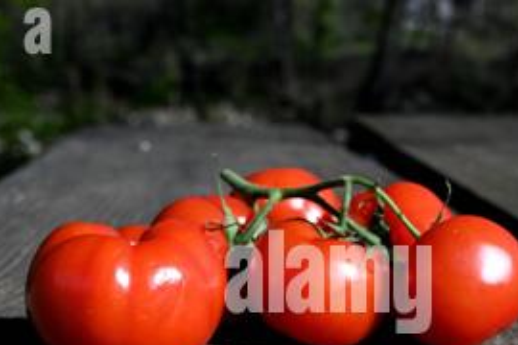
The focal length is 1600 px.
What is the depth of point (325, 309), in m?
0.598
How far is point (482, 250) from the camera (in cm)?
61.0
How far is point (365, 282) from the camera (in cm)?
60.4
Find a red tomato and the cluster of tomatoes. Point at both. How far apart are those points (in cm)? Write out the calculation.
Red tomato: at (125, 296), depth ≈ 58.3 cm
Cluster of tomatoes: at (192, 276), depth ≈ 58.8 cm
Gap in the image plane ≈ 2.5 cm
Depth gap = 58.8 − 58.3 = 0.5 cm
Straight-line distance = √(gap in the image plane² + depth gap²) = √(2.5² + 0.5²) = 2.5 cm
